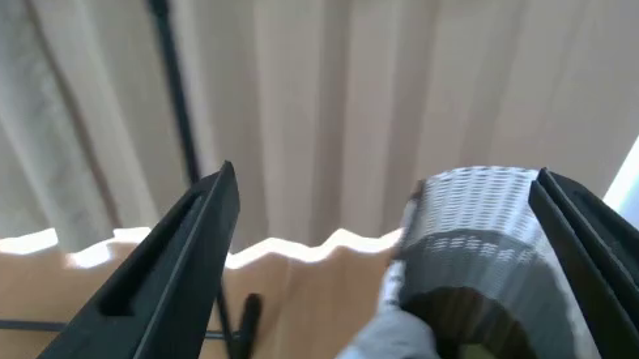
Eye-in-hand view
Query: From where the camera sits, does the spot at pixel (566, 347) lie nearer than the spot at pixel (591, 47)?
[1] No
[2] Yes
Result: 2
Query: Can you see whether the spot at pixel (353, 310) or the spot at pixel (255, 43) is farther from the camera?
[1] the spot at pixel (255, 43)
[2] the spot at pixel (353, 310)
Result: 2
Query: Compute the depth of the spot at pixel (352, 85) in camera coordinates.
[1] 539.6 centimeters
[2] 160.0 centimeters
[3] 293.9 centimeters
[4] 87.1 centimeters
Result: 4
